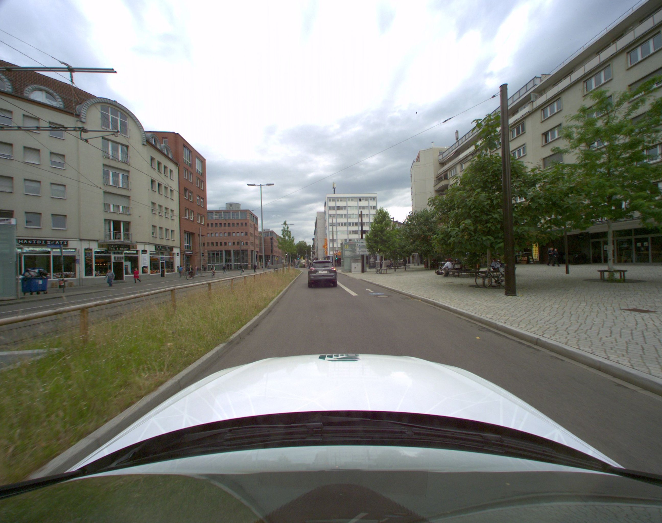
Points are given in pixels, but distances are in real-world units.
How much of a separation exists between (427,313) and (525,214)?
773cm

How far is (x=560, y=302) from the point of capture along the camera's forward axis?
7835 millimetres

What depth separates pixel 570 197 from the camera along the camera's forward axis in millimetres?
10403

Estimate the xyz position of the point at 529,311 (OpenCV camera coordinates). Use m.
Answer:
(5.15, 1.34, 6.57)

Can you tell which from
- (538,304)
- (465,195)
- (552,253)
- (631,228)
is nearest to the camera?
(538,304)

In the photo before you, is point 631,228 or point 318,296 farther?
point 631,228

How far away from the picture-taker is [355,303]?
9143 mm

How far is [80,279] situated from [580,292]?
126ft

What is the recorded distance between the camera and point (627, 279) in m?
12.0

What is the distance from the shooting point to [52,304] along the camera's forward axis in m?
11.9

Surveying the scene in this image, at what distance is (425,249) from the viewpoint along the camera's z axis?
2979 cm

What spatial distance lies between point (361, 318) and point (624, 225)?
27.5m

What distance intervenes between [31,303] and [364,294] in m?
17.4

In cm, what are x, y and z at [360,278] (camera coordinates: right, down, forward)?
(227, 168, 2248)

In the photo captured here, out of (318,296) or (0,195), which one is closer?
(318,296)

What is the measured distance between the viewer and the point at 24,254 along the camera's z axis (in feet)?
46.7

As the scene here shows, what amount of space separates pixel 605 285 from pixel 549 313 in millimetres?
7531

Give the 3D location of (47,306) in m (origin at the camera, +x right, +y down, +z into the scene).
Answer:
(-13.07, 2.05, 11.23)

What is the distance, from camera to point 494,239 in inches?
424

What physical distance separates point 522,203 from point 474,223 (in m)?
2.45

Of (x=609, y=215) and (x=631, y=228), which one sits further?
(x=631, y=228)

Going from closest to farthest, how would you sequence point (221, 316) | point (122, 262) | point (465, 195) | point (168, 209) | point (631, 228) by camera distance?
point (221, 316) < point (465, 195) < point (631, 228) < point (122, 262) < point (168, 209)

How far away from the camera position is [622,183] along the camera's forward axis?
11.6m
